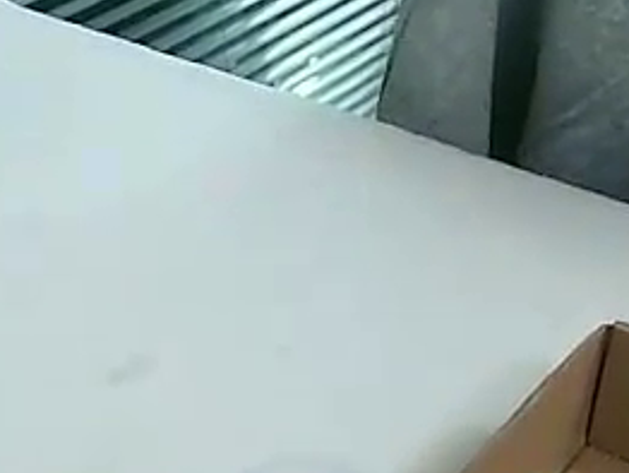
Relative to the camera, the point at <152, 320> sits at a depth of 44 cm.
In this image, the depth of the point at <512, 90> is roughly 59 cm.
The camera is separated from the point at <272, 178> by 53 cm.
